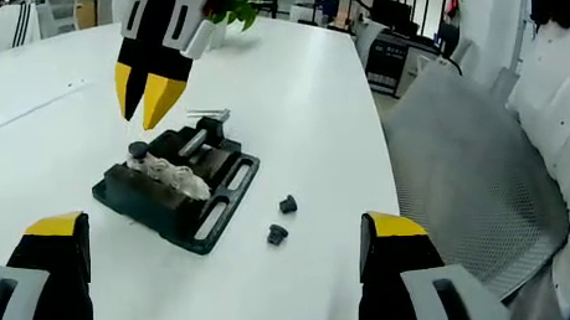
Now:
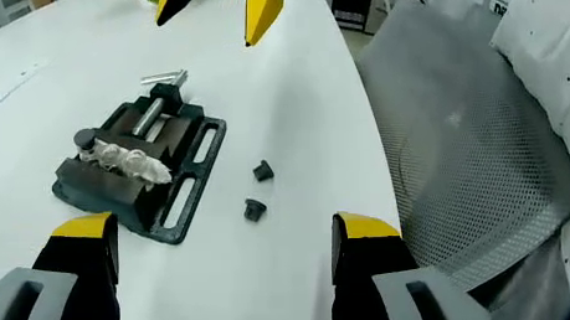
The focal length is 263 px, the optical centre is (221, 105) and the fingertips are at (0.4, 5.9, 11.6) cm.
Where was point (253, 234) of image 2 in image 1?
[274, 256]
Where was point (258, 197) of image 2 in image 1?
[283, 224]
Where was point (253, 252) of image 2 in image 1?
[274, 271]
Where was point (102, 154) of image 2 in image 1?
[151, 165]
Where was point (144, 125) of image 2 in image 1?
[189, 150]
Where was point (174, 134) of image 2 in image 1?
[215, 161]
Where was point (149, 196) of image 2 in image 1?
[187, 208]
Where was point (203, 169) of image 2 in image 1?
[235, 195]
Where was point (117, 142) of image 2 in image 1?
[165, 157]
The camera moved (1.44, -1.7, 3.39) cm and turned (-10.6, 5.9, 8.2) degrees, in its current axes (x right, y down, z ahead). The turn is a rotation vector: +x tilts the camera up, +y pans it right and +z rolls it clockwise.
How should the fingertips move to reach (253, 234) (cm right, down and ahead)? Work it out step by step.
In image 1: (274, 256)
Lens distortion: too large to triangulate
Estimated depth ~ 19.3 cm
Right of the camera ~ 2.6 cm
Down from the camera ~ 10.4 cm
Offset = (right, down, depth) - fingertips = (2.6, 10.4, 19.3) - (0.4, 5.9, 11.6) = (2.2, 4.5, 7.7) cm
Is that point where the fingertips would close? no
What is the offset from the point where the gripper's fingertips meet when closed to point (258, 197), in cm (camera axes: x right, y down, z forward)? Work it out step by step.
In image 1: (283, 224)
Lens distortion: too large to triangulate
Estimated depth ~ 22.4 cm
Right of the camera ~ 3.4 cm
Down from the camera ~ 8.3 cm
Offset = (right, down, depth) - fingertips = (3.4, 8.3, 22.4) - (0.4, 5.9, 11.6) = (3.0, 2.4, 10.8) cm
Is that point where the fingertips would close? no
